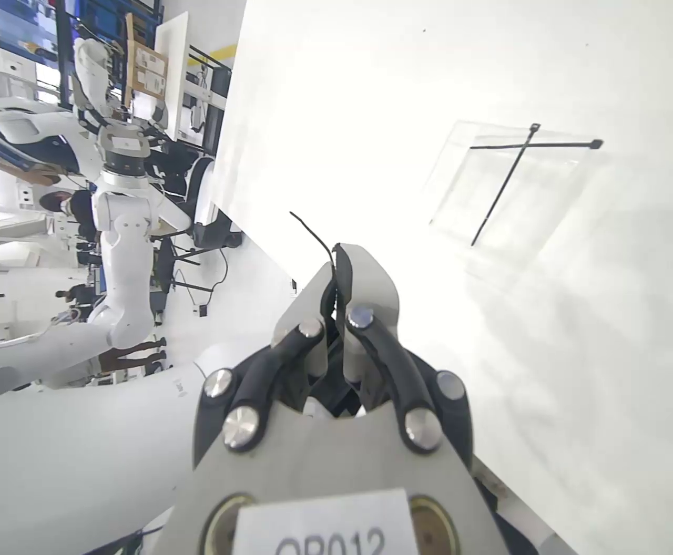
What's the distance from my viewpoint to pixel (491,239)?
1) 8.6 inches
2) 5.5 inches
1
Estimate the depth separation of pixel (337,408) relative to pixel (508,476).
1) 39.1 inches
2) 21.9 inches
2
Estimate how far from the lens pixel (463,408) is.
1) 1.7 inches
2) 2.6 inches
2
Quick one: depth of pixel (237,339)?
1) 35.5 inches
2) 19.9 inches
2
